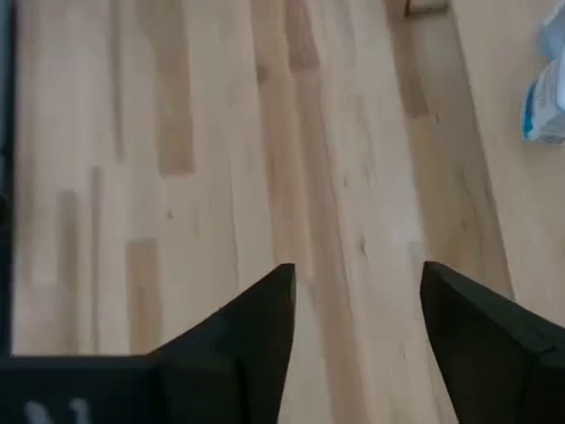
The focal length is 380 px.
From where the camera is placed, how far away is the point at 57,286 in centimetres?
48.2

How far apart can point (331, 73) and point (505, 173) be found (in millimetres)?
274

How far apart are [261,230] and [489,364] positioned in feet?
1.300

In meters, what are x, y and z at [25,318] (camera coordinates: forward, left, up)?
(0.480, 0.302, -0.126)

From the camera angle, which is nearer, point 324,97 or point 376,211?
point 376,211

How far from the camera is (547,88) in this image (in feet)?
0.815

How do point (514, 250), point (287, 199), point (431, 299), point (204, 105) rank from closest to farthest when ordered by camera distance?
point (431, 299) → point (514, 250) → point (287, 199) → point (204, 105)

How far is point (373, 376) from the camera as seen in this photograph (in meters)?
0.403

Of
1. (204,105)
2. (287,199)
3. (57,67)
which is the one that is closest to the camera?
(287,199)

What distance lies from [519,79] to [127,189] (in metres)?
0.443

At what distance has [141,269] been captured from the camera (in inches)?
18.50

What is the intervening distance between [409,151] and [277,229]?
184 millimetres

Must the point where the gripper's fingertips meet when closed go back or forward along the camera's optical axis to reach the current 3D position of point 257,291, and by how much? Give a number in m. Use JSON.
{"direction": "back", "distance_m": 0.021}

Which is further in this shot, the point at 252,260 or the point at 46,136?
the point at 46,136

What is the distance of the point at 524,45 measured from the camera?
0.996 ft

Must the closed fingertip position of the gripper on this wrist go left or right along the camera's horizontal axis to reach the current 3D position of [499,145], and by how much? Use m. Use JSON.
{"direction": "right", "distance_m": 0.152}

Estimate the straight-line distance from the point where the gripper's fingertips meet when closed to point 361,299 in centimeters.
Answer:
33.2

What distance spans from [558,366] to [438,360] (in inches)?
1.67

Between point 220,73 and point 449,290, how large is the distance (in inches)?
19.14

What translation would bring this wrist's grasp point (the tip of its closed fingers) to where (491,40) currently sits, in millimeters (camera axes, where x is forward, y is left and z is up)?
(203, -158, 167)

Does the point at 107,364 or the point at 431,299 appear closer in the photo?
the point at 107,364

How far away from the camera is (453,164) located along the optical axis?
17.19 inches

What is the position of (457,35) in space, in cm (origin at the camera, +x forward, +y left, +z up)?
(32.0, -15.3, 15.5)

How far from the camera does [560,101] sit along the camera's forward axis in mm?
231

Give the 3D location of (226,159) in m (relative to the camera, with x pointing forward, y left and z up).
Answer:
(0.483, 0.068, 0.065)

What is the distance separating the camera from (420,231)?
16.81 inches

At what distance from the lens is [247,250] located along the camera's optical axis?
1.492ft
